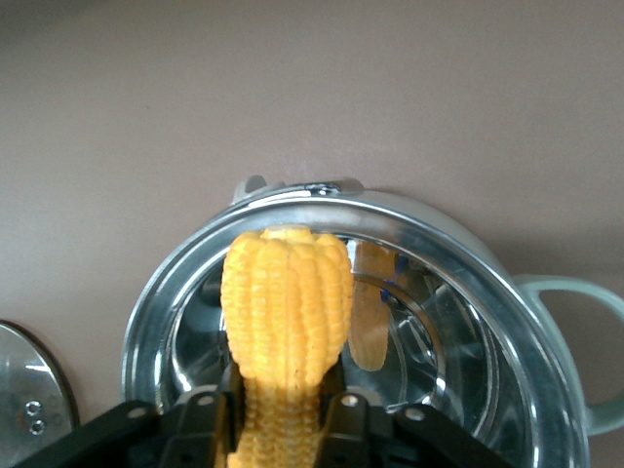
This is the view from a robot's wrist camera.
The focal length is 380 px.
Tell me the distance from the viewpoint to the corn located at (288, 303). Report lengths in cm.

Around 12.7 centimeters.

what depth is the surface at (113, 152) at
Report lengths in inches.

Its depth is about 13.7 inches.

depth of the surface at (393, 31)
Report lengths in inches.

It's 11.1 inches away.

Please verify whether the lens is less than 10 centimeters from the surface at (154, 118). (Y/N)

N

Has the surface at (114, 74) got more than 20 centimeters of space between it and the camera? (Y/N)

Y

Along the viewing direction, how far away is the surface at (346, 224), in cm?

Roughly 16.5 centimeters.

